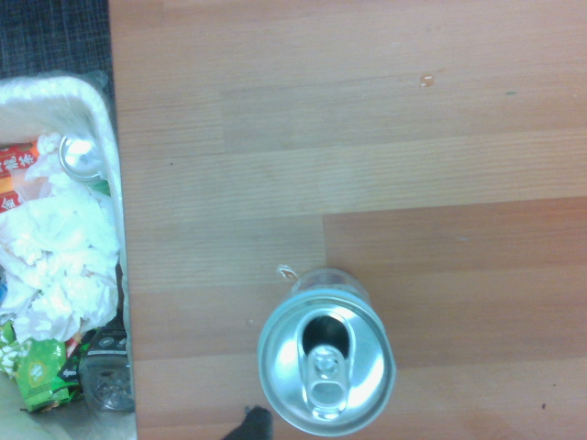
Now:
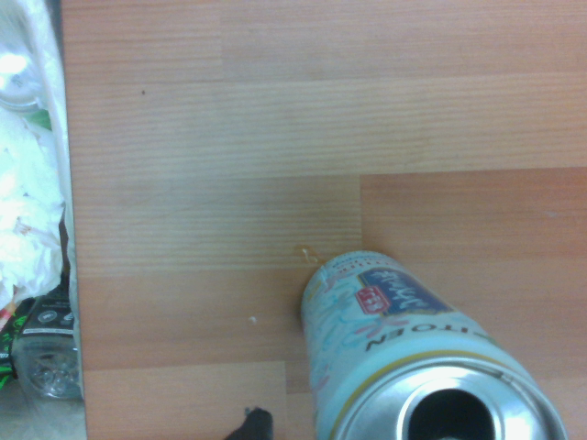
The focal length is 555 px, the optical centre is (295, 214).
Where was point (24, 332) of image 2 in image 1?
[88, 354]
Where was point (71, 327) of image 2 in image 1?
[124, 349]
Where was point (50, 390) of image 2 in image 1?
[108, 403]
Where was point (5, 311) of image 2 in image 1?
[73, 340]
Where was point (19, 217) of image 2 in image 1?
[85, 264]
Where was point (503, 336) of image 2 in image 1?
[435, 329]
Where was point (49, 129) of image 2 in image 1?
[108, 194]
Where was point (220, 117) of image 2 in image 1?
[223, 179]
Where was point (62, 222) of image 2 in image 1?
[118, 264]
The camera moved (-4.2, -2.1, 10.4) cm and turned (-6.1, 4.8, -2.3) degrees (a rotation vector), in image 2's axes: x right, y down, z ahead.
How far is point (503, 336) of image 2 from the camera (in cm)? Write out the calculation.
Match in image 1: (435, 329)
Lens distortion: small
With the camera's turn undone = (435, 329) rotated by (6.1, -4.8, 2.3) degrees = (381, 271)
Shift in x = 381 − 503 = -122 px
Pixels from centre = 381 − 295 = 86 px
Depth = (focal length × move right − pixels from centre × move ahead) / shift = (555 × (-4.2) − 86 × 10.4) / (-122) = (-2331 − 894.4) / (-122) = -3225.4 / (-122) = 26.4 cm
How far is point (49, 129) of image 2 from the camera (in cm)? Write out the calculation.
Match in image 1: (108, 194)
Lens distortion: small
With the camera's turn undone = (108, 194) rotated by (6.1, -4.8, 2.3) degrees = (54, 124)
Shift in x = 54 − 49 = 5 px, too small to triangulate
Depth ≈ 41.9 cm
